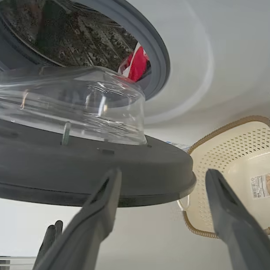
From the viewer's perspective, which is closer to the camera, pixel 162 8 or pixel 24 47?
pixel 162 8

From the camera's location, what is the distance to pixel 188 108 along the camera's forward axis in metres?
0.473

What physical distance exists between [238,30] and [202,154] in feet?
1.273

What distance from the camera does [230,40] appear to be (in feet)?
0.876

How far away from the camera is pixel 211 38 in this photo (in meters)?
0.269

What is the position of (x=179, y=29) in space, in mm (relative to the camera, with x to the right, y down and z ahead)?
(61, -143, 286)

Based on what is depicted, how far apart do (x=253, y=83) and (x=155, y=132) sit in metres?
0.337

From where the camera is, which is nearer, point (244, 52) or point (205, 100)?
point (244, 52)

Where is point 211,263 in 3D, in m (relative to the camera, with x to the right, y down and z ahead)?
(0.221, 0.370, 0.582)

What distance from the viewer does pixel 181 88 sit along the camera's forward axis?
416 millimetres

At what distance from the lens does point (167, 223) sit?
2.714ft

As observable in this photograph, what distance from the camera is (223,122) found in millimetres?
520

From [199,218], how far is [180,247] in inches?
10.93

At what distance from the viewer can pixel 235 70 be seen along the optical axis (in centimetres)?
32.3

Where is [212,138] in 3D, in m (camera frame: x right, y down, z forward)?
(0.196, 0.008, 0.521)

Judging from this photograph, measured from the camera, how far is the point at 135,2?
26.2 cm

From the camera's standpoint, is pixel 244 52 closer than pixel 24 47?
Yes

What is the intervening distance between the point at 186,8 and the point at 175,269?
80.6 cm

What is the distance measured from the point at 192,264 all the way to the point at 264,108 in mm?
535

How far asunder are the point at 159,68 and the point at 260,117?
0.216m

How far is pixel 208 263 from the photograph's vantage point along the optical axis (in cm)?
59.2
